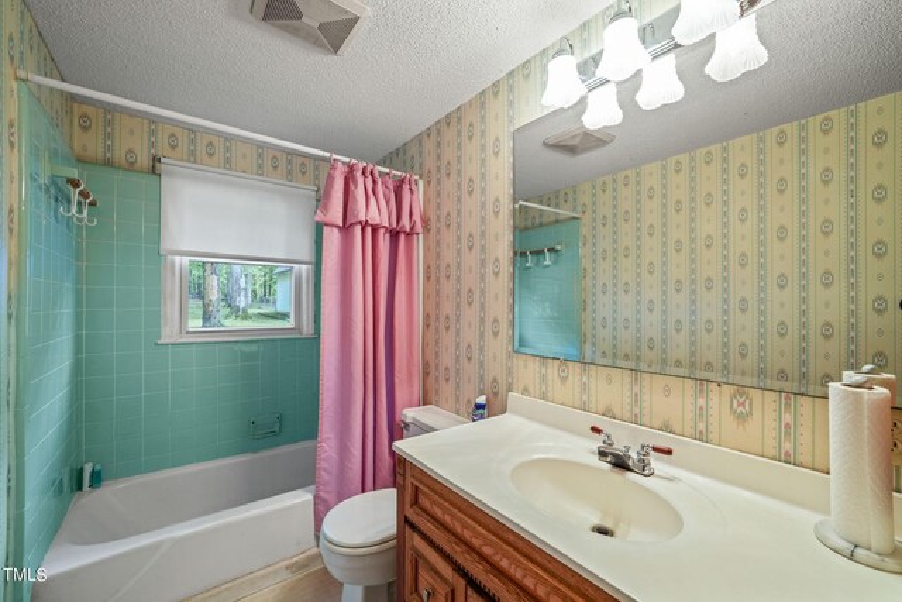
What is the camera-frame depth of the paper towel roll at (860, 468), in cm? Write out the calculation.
Edge pixels: (858, 387), (863, 548)
Physical span across the view ≈ 27.0 cm
Span in pixels = sqrt((863 - 858)^2 + (548 - 387)^2) = 161 px
Focal length ≈ 380 px
Distance = focal length * physical span / span in pixels = 380 * 27.0 / 161 = 63.7 cm
